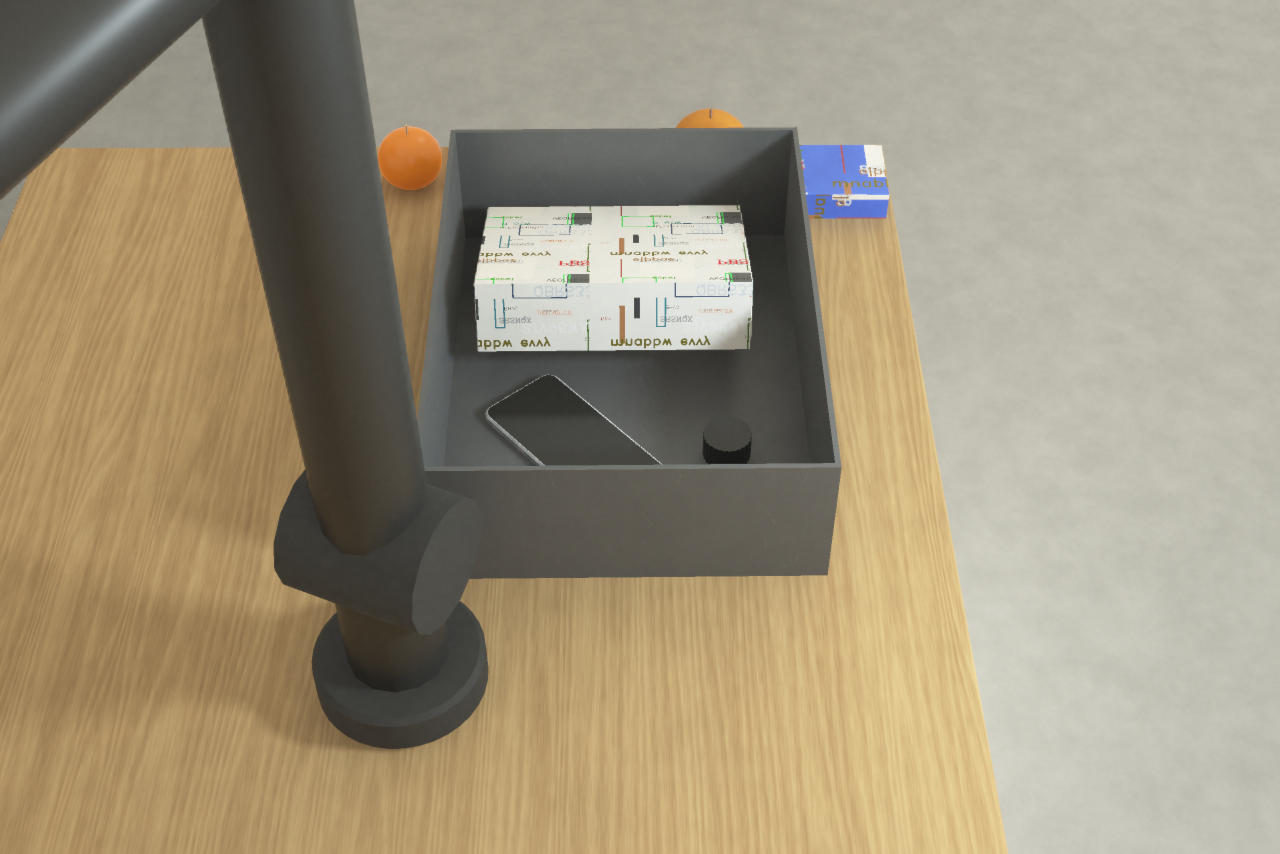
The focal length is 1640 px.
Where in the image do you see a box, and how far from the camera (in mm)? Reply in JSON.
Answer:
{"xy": [845, 181], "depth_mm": 1517}

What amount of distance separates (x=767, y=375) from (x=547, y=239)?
0.217 meters

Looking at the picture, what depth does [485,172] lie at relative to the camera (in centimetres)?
144.9

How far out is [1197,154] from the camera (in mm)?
2962

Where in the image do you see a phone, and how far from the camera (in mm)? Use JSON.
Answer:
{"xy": [562, 428], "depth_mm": 1323}

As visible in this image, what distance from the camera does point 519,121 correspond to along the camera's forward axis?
3033 millimetres

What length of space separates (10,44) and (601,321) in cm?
73.3

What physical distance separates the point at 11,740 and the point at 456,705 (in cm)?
31.0

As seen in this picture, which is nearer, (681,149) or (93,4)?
(93,4)

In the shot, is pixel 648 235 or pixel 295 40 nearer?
pixel 295 40

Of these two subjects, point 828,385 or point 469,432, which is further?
point 469,432

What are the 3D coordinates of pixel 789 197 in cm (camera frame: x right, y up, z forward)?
(13.2, 20.3, 145.2)

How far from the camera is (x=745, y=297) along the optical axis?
1.309 meters

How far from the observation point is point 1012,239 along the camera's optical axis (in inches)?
110.08

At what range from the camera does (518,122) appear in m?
3.031

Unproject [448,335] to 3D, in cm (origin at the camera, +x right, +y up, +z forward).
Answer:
(-15.8, 7.5, 135.0)

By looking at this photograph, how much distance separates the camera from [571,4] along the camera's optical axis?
3309mm

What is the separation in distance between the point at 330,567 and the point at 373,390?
0.156m

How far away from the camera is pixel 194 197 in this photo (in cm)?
154.8
